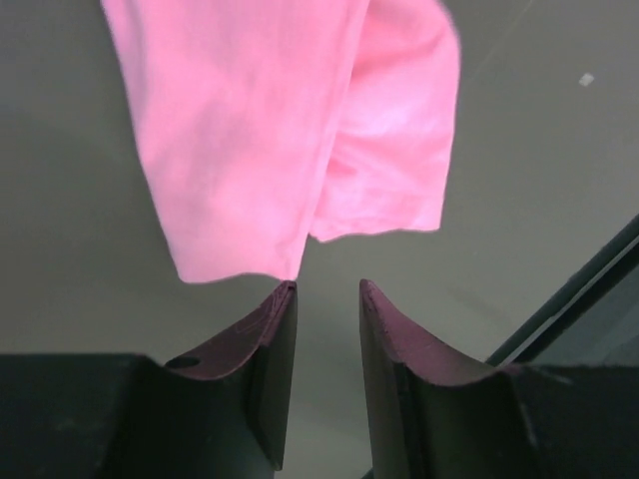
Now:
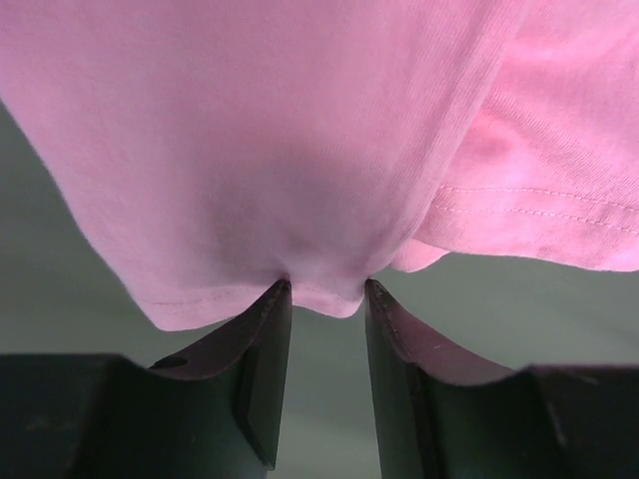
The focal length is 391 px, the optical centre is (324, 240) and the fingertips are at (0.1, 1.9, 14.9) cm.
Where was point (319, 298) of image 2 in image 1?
[277, 265]
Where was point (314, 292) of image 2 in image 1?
[273, 260]
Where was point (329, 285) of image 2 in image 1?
[283, 255]
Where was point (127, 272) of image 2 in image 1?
[169, 229]
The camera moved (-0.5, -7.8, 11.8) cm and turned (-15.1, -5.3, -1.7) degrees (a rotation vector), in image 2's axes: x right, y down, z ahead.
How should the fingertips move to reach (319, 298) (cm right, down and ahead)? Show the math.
In image 1: (277, 265)
Lens distortion: small
Without the rotation = (277, 265) rotated by (15.1, 5.3, 1.7) degrees = (314, 160)
Shift in y = 160 - 298 = -138 px
Pixels from centre = 160 - 240 = -80 px
Depth = (focal length * move down - pixels from centre * move ahead) / shift = (391 * (-7.8) - (-80) * 11.8) / (-138) = (-3049.8 - (-944)) / (-138) = -2105.8 / (-138) = 15.3 cm
Right of the camera = (x - centre x) * depth / focal length = (319 - 324) * 15.3 / 391 = -0.2 cm
Down from the camera = (y - centre y) * depth / focal length = (298 - 240) * 15.3 / 391 = 2.3 cm
From the fingertips = (right, down, depth) - fingertips = (-0.2, 2.3, 15.3) - (0.1, 1.9, 14.9) = (-0.3, 0.4, 0.4) cm
Would the fingertips close on that exact spot? yes
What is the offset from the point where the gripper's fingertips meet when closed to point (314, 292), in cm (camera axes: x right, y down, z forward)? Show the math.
In image 1: (273, 260)
Lens distortion: small
Without the rotation = (273, 260) rotated by (15.1, 5.3, 1.7) degrees = (310, 155)
Shift in y = 155 - 292 = -137 px
Pixels from centre = 155 - 240 = -85 px
Depth = (focal length * move down - pixels from centre * move ahead) / shift = (391 * (-7.8) - (-85) * 11.8) / (-137) = (-3049.8 - (-1003)) / (-137) = -2046.8 / (-137) = 14.9 cm
Right of the camera = (x - centre x) * depth / focal length = (314 - 324) * 14.9 / 391 = -0.4 cm
Down from the camera = (y - centre y) * depth / focal length = (292 - 240) * 14.9 / 391 = 2.0 cm
From the fingertips = (right, down, depth) - fingertips = (-0.4, 2.0, 14.9) - (0.1, 1.9, 14.9) = (-0.5, 0.1, 0.0) cm
Would the fingertips close on that exact spot? yes
